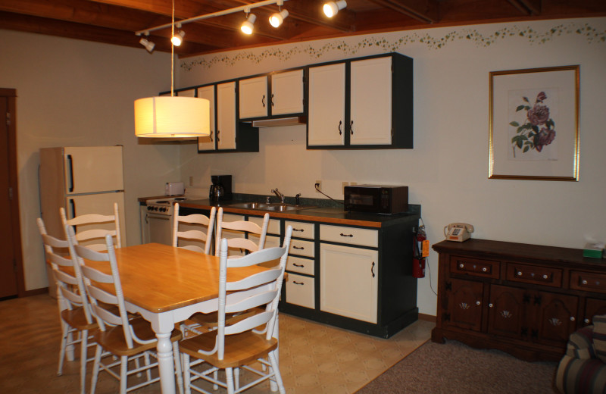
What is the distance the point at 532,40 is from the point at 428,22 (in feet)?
2.53

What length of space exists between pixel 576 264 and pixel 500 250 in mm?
477

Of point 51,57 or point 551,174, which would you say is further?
point 51,57

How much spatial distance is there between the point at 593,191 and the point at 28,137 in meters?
5.06

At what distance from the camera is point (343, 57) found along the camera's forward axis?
14.1ft

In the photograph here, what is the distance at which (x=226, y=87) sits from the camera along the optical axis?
4867 millimetres

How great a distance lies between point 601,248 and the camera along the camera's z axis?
2.99 meters

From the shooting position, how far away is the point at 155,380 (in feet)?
8.61

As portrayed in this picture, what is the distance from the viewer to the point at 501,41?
3480 mm

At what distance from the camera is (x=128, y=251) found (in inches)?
126

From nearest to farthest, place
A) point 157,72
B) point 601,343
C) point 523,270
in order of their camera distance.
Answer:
point 601,343 < point 523,270 < point 157,72

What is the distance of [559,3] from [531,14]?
0.18 m

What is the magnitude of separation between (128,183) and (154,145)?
58 cm

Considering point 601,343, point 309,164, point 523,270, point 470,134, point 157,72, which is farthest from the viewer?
point 157,72

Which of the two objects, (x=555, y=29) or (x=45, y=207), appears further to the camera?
(x=45, y=207)

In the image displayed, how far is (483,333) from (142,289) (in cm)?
235

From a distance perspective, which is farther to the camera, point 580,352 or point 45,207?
point 45,207

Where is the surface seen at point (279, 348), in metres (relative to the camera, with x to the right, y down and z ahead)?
(-0.18, 1.11, 3.41)

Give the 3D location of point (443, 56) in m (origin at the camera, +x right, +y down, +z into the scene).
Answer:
(1.13, -1.13, 3.74)

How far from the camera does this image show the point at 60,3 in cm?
386

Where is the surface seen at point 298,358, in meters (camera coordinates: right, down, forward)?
(-0.03, 1.13, 3.25)

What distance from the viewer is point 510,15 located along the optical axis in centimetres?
340

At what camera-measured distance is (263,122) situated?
466 cm
